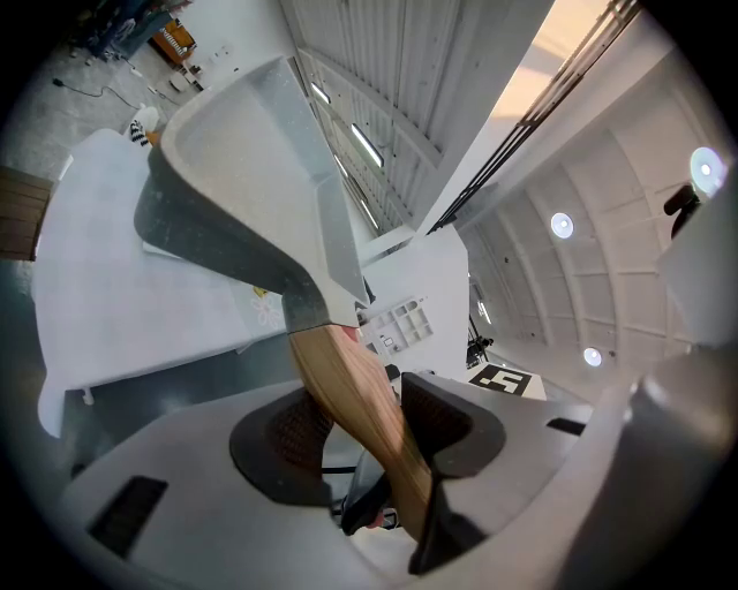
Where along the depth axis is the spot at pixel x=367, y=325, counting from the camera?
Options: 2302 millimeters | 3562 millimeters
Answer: 3562 millimeters
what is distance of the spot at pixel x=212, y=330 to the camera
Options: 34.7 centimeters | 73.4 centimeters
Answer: 34.7 centimeters
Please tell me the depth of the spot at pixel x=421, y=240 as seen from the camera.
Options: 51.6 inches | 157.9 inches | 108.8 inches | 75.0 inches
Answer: 157.9 inches
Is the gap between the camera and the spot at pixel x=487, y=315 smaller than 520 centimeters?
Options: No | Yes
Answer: No
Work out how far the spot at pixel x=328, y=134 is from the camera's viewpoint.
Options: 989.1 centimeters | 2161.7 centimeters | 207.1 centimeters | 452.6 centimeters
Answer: 452.6 centimeters
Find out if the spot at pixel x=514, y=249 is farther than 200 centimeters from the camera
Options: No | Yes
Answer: Yes
